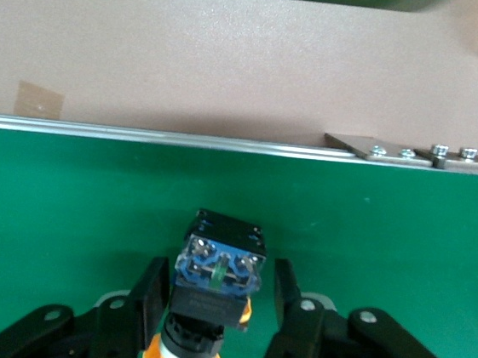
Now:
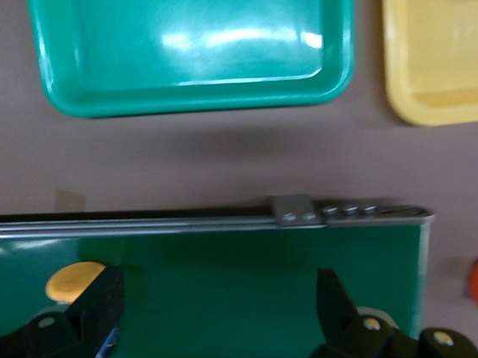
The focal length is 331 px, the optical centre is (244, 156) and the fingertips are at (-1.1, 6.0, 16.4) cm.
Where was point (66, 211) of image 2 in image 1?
[31, 115]
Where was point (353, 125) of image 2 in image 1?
[458, 50]
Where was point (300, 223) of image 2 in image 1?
[397, 160]
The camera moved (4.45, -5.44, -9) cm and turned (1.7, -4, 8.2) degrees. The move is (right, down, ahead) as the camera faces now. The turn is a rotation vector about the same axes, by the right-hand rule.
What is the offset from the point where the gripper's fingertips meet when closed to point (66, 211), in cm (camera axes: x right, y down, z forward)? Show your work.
Match in image 1: (31, 115)
Lens distortion: small
Without the rotation = (31, 115) rotated by (-1.7, 4, -8.2) degrees = (60, 154)
Parallax in y = 154 - 211 = -57 px
Pixels from centre = 154 - 156 = -2 px
Depth = (focal length × move down - pixels from centre × move ahead) / parallax = (331 × (-5.44) - (-2) × (-9)) / (-57) = (-1800.64 - 18) / (-57) = -1818.64 / (-57) = 31.9 cm
Right of the camera ≈ -17.4 cm
Down from the camera ≈ 5.3 cm
Offset = (right, down, depth) - fingertips = (-17.4, 5.3, 31.9) - (-1.1, 6.0, 16.4) = (-16.3, -0.7, 15.5) cm
Between the fingers? no
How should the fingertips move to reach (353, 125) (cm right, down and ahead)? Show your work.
Match in image 1: (458, 50)
Lens distortion: small
Without the rotation = (458, 50) rotated by (-1.7, 4, -8.2) degrees = (472, 24)
Parallax in x = 472 - 353 = 119 px
Pixels from centre = 472 - 244 = 228 px
Depth = (focal length × move right - pixels from centre × move ahead) / parallax = (331 × 4.45 - 228 × (-9)) / 119 = (1472.95 - (-2052)) / 119 = 3524.95 / 119 = 29.6 cm
Right of the camera = (x - centre x) × depth / focal length = (353 - 244) × 29.6 / 331 = 9.7 cm
Down from the camera = (y - centre y) × depth / focal length = (125 - 156) × 29.6 / 331 = -2.8 cm
Offset = (right, down, depth) - fingertips = (9.7, -2.8, 29.6) - (-1.1, 6.0, 16.4) = (10.8, -8.8, 13.2) cm
Between the fingers? no
